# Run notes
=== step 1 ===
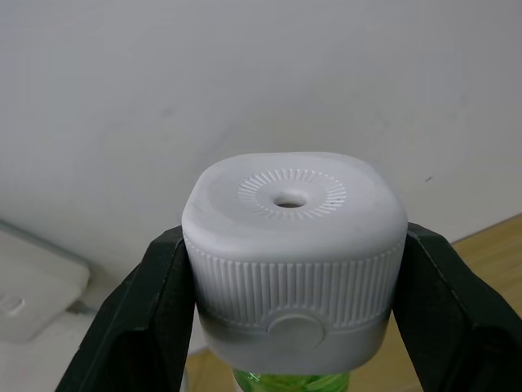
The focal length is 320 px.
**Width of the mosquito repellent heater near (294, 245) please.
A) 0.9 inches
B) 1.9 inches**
B

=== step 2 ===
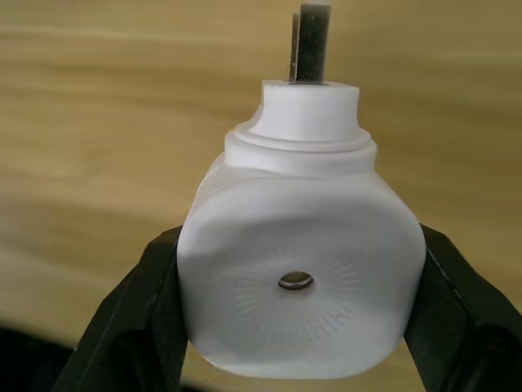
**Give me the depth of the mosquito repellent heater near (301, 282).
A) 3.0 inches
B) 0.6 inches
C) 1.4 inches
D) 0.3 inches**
A

